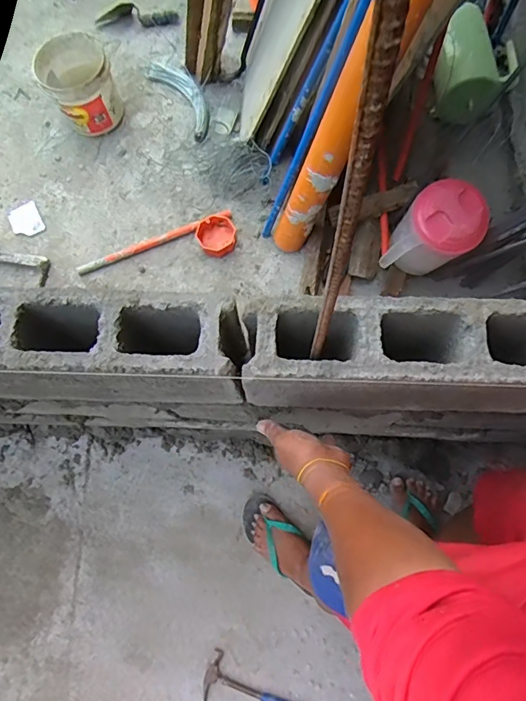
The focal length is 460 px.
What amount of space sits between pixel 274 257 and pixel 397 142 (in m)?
0.469

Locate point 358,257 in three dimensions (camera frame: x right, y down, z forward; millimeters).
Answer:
(256, -249, 1241)

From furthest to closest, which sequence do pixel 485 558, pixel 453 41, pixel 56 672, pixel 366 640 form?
pixel 453 41 → pixel 56 672 → pixel 485 558 → pixel 366 640

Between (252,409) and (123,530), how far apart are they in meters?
0.652

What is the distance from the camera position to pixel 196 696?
104.4cm

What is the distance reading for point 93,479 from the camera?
1.166m

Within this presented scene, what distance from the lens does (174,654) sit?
1.068 m

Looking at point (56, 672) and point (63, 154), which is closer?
point (56, 672)

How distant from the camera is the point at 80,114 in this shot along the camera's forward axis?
1366 mm

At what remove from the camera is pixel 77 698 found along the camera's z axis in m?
1.049

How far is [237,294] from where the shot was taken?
1.285 m

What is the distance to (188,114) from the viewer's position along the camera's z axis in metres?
1.454

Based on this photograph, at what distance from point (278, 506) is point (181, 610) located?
1.075 feet

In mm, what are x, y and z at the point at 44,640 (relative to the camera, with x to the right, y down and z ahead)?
(-506, 672, 1069)

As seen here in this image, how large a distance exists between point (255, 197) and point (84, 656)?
49.32 inches

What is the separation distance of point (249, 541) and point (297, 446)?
2.138 ft

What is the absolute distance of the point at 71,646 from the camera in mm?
1068

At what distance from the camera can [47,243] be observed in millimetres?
1340

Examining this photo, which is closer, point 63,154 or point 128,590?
point 128,590

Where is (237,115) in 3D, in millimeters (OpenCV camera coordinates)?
(-78, -710, 1396)

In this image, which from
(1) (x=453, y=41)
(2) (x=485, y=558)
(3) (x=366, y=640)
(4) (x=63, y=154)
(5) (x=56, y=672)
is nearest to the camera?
(3) (x=366, y=640)

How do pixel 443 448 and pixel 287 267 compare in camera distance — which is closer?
pixel 443 448

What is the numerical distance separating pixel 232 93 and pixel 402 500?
4.189ft
